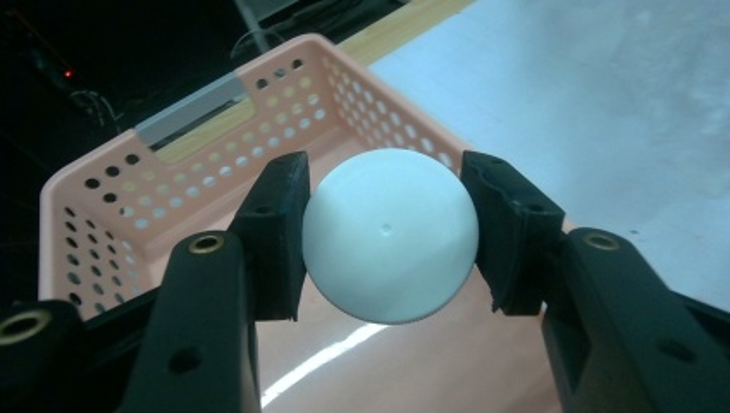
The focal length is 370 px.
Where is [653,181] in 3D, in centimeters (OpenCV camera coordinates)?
(17.8, -1.5, 22.7)

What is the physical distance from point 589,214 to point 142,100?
1923mm

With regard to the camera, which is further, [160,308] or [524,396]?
[524,396]

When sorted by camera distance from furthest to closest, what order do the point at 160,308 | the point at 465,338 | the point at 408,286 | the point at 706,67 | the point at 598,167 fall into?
1. the point at 706,67
2. the point at 598,167
3. the point at 465,338
4. the point at 408,286
5. the point at 160,308

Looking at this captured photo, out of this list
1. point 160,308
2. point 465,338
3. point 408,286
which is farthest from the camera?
point 465,338

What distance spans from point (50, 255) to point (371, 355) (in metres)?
0.177

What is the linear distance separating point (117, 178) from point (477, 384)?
25.8 cm

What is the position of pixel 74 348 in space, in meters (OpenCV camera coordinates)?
(-0.048, 0.023, 0.061)

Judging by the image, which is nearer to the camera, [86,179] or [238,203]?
[86,179]

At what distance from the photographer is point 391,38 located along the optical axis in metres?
0.424

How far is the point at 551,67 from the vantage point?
1.010 ft

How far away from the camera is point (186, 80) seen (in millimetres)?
1644

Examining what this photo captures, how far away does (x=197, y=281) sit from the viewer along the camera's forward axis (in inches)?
2.60

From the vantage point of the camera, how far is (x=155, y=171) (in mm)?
263

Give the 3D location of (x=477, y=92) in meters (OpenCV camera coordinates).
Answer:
(0.095, -0.096, 0.312)

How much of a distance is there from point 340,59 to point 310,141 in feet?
0.293

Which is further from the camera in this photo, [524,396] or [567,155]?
[567,155]

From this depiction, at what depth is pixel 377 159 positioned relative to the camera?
10.1cm

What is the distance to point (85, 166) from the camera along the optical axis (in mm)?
238

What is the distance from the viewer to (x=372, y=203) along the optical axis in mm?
96

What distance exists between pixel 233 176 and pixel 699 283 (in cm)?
30.2

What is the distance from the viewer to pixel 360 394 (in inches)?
7.68

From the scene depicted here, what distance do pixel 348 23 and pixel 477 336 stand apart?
1865 millimetres
